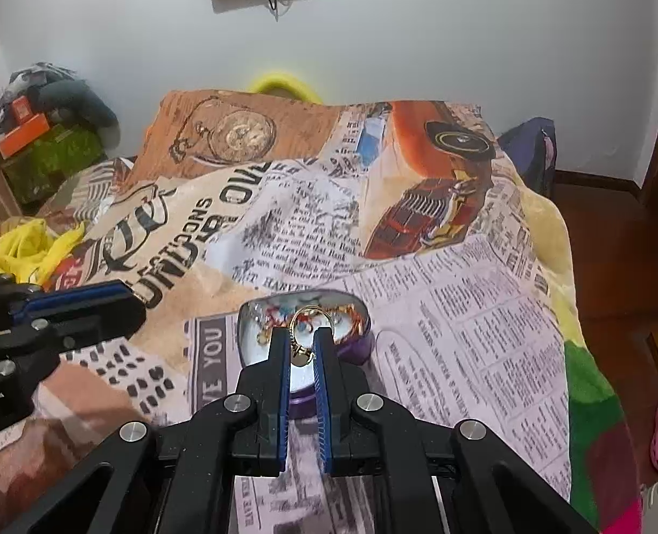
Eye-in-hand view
> Point x=144, y=265 — depth?
[a] 14.6 cm
[b] 69.4 cm
[c] 151.4 cm
[d] 31.9 cm
[d] 31.9 cm
> Point x=354, y=62 — depth?
[a] 78.3 cm
[b] 117.4 cm
[b] 117.4 cm
> Point x=256, y=67 — depth?
[a] 120.9 cm
[b] 63.6 cm
[c] 436.5 cm
[d] 229.7 cm
[a] 120.9 cm
> Point x=301, y=121 — depth?
[a] 36.1 cm
[b] 68.2 cm
[c] 19.1 cm
[b] 68.2 cm
